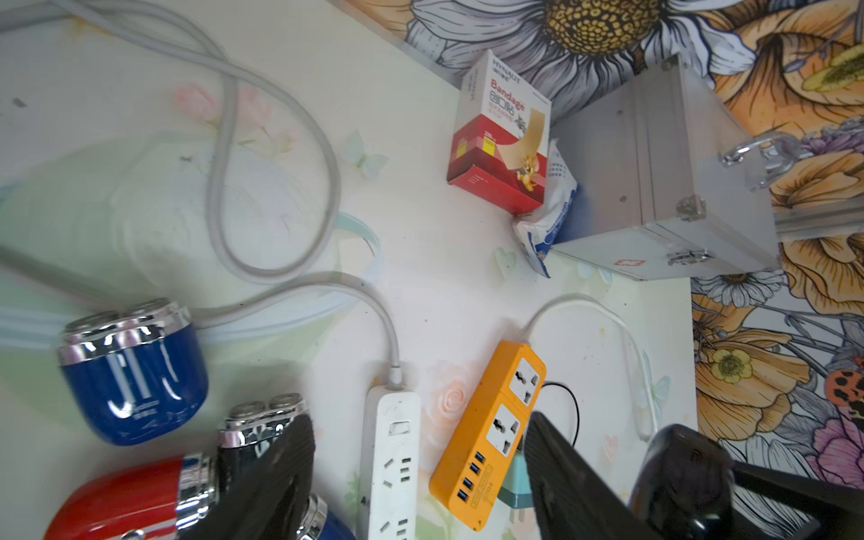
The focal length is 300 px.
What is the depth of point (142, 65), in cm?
20.9
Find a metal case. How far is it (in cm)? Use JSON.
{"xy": [655, 164], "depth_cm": 29.3}
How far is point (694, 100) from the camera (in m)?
0.30
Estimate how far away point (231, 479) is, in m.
0.18
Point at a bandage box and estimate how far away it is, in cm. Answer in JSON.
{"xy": [500, 135], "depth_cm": 31.9}
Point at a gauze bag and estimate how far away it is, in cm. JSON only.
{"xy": [546, 219], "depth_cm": 33.3}
